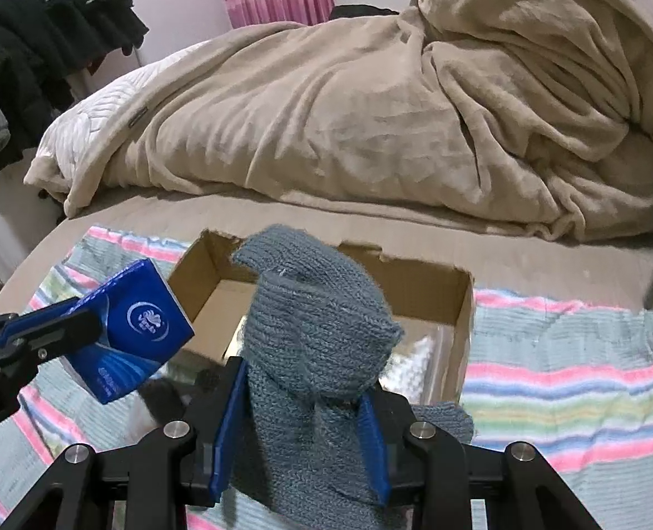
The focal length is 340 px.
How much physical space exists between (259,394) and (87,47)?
1.759 m

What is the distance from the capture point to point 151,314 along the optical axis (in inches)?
6.78

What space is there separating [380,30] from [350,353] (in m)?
0.652

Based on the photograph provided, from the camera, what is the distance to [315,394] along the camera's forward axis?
0.107 meters

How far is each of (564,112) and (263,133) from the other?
404 millimetres

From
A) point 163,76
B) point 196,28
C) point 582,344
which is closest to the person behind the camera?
point 582,344

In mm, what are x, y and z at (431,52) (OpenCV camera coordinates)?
(161, -312, 418)

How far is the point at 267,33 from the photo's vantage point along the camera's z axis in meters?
0.600

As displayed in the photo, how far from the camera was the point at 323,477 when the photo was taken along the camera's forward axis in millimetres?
104

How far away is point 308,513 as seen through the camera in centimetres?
9.8

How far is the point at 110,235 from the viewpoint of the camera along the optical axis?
1.367 feet

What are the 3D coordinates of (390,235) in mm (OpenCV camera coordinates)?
(82, -38, 435)

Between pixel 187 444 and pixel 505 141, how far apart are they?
0.435 m

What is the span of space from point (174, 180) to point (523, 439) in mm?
605

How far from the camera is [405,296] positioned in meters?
0.287

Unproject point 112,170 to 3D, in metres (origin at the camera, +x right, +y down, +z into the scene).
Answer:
(-0.420, -0.193, 0.566)

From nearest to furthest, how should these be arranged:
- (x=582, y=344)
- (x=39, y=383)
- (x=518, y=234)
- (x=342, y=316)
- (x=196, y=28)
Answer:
(x=342, y=316)
(x=582, y=344)
(x=39, y=383)
(x=518, y=234)
(x=196, y=28)

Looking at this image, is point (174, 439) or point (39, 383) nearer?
point (174, 439)

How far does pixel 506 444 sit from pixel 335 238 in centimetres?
31.7

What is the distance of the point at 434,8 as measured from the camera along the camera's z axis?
389 mm

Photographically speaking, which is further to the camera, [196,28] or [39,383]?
[196,28]

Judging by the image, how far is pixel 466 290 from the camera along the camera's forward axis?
0.257 metres

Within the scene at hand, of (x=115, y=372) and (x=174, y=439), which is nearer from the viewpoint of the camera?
(x=174, y=439)
